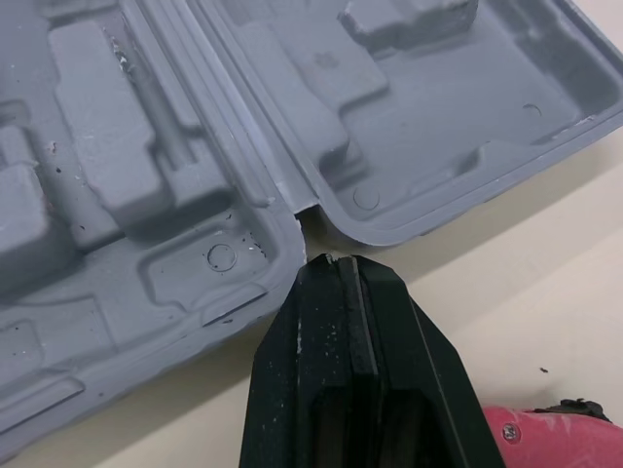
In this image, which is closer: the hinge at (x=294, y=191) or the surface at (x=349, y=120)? The hinge at (x=294, y=191)
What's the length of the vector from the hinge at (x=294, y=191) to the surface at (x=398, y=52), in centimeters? 8.7 centimeters
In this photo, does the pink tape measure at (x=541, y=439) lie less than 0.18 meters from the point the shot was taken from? Yep
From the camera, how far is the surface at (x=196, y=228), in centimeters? 11.3 centimeters
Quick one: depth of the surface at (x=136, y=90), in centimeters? 11.7 centimeters
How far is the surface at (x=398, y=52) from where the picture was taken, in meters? 0.149 meters
